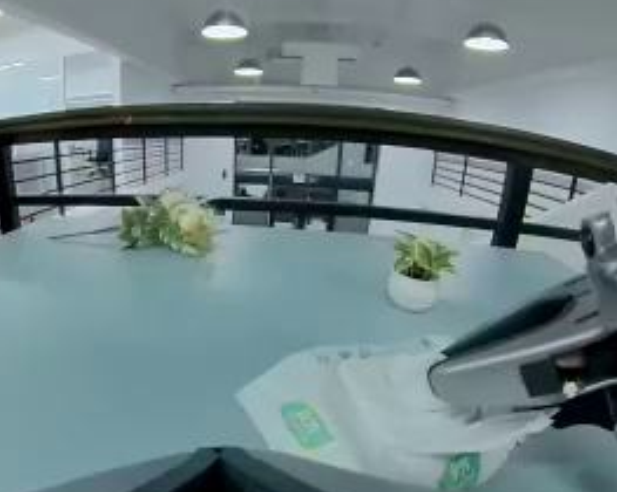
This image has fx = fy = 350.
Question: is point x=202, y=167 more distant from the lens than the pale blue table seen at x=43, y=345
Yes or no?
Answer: Yes.

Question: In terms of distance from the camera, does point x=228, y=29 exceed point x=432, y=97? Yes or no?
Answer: No.

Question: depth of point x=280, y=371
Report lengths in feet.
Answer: 0.7 feet.

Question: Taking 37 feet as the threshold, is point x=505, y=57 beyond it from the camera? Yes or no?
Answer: No.

